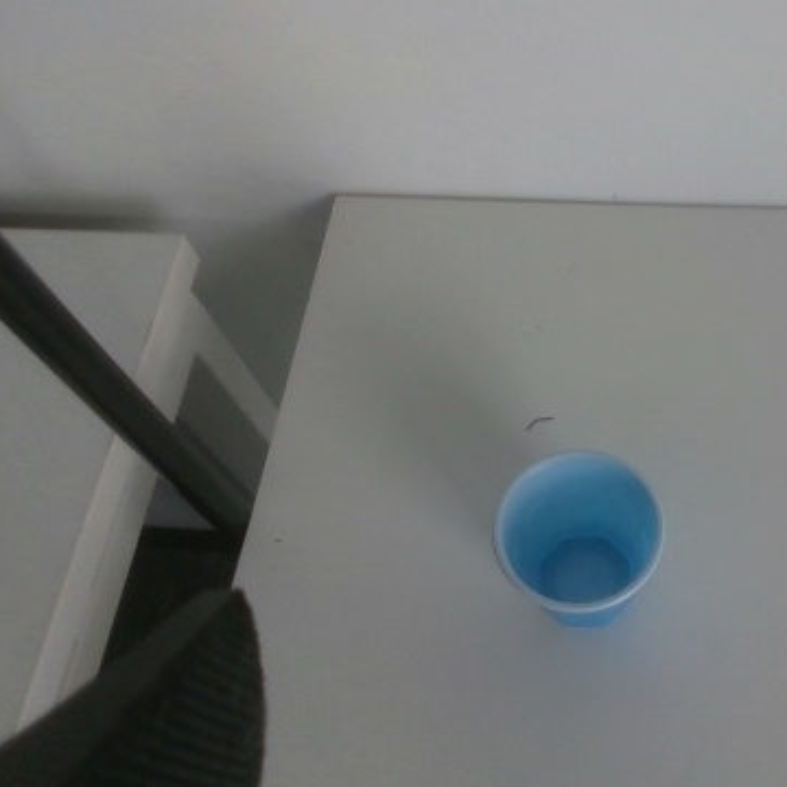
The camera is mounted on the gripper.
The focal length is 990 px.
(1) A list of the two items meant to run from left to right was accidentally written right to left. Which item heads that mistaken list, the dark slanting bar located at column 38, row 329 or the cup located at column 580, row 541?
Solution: the cup
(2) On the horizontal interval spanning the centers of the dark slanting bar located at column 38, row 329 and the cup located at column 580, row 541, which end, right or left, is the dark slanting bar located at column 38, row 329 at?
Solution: left
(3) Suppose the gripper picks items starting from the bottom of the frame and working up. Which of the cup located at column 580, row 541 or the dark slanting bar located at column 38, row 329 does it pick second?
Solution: the dark slanting bar
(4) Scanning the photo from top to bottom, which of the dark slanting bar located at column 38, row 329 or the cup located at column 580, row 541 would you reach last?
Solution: the cup
